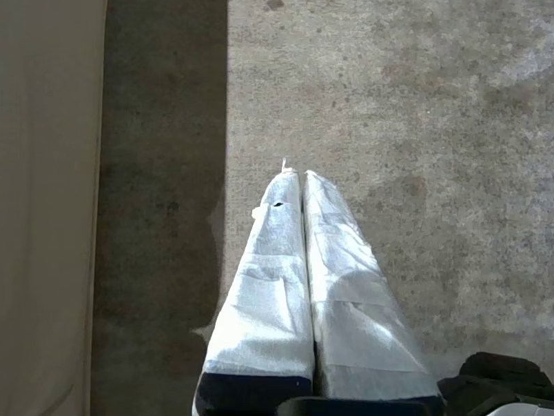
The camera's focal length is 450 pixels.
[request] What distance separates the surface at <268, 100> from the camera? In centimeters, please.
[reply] 64.4
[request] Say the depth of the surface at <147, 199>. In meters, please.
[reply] 0.616
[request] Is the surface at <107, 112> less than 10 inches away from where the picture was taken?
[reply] No
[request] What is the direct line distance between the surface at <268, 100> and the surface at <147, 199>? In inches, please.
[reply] 8.7
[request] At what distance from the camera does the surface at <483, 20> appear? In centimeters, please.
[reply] 68.2
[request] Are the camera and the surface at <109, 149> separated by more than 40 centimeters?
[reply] Yes
